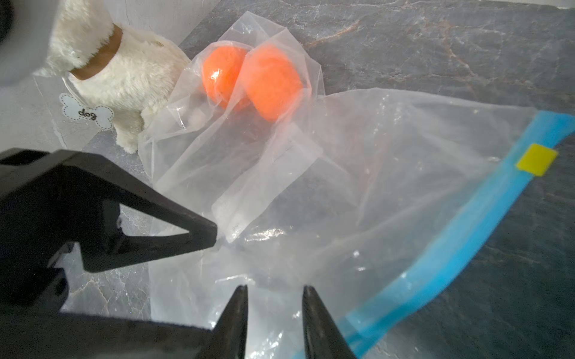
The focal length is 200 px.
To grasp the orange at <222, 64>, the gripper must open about 45 mm.
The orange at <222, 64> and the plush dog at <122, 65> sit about 115 mm from each other.
